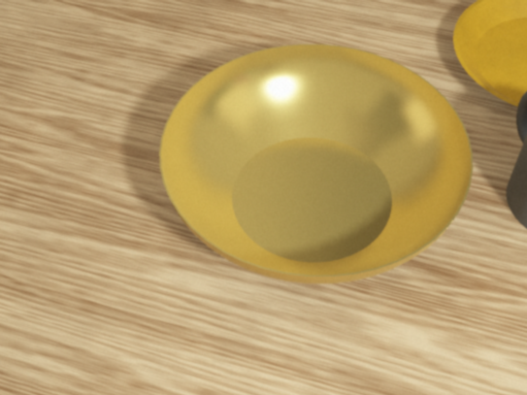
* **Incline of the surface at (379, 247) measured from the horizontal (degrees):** 37°
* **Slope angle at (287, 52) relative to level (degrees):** 78°
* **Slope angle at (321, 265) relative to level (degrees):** 34°
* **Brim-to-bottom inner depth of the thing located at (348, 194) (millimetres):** 53 millimeters
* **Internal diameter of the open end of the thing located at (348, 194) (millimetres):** 205 millimeters
